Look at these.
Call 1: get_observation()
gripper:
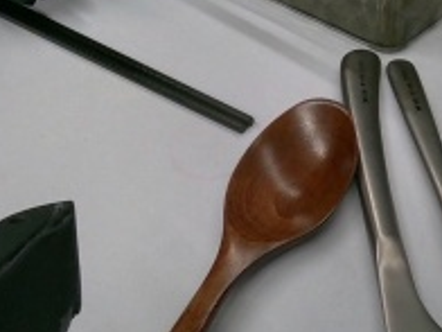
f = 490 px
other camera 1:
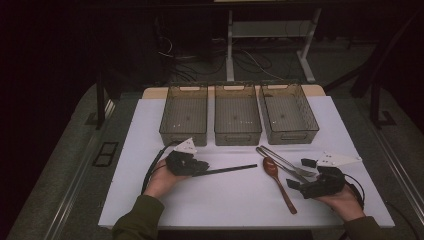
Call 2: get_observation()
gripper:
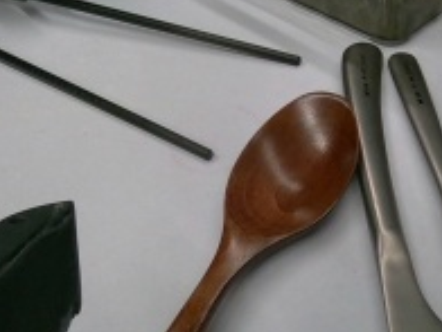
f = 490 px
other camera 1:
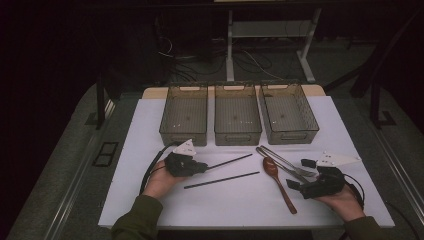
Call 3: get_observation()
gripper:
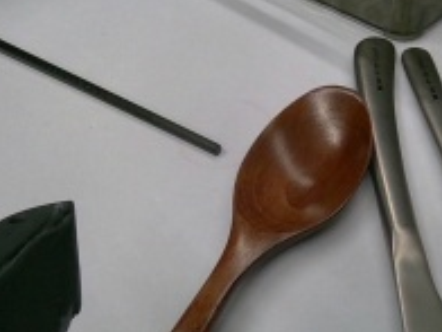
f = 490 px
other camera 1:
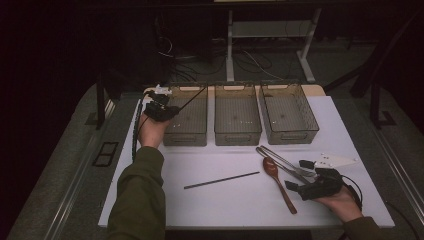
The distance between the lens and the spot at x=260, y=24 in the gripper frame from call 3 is 9.8in.
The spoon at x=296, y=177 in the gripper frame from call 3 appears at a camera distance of 6.4in.
